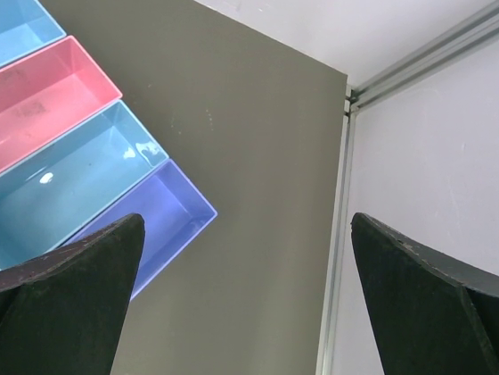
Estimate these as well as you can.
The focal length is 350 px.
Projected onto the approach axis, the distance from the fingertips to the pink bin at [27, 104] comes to 21 centimetres.
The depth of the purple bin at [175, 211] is 40 centimetres.
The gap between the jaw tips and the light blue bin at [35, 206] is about 29 centimetres.
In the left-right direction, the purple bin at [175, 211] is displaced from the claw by 9 centimetres to the left.
